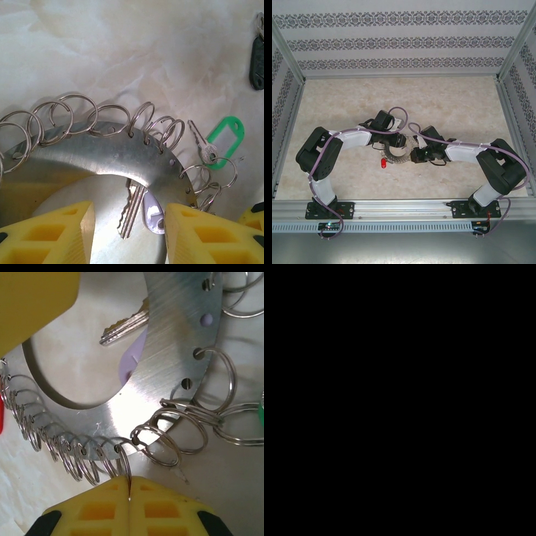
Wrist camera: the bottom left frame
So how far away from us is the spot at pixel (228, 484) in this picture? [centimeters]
Roughly 8.1 centimeters.
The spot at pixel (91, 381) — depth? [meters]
The camera is 0.112 meters from the spot at pixel (91, 381).
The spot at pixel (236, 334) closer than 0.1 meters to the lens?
yes
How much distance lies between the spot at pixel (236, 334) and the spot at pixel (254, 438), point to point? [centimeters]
Close to 3.7 centimeters.
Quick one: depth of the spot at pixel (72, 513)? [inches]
2.5 inches, roughly.
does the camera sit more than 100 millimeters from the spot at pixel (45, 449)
yes
